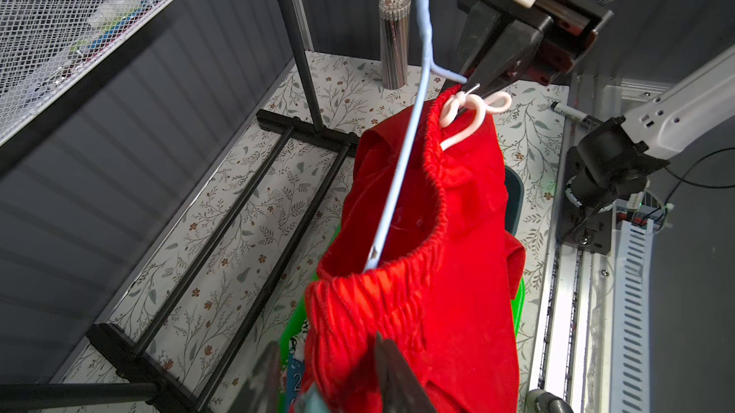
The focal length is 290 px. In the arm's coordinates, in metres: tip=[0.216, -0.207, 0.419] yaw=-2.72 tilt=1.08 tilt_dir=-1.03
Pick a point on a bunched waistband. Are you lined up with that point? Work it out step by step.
Bunched waistband: at (361, 304)
Where the gripper would land if lowered straight down: (328, 353)
Offset right in the picture: about 0.014 m
Offset up in the picture: about 0.011 m
Picture right, in the arm's axes = (cos(yaw), sin(yaw)) = (cos(-2.72), sin(-2.72)) = (-0.912, -0.409)
Picture up, in the arm's axes = (-sin(yaw), cos(yaw)) = (0.409, -0.912)
Move = offset right * picture right + offset up * picture up = 0.014 * (-0.912, -0.409) + 0.011 * (0.409, -0.912) = (-0.008, -0.016) m
Target = tip + move = (0.216, -0.207) + (-0.008, -0.016) = (0.208, -0.223) m
Distance to move = sqrt((-0.008)^2 + (-0.016)^2) = 0.018 m
Lined up (within 0.02 m)? 0.018 < 0.02, so yes
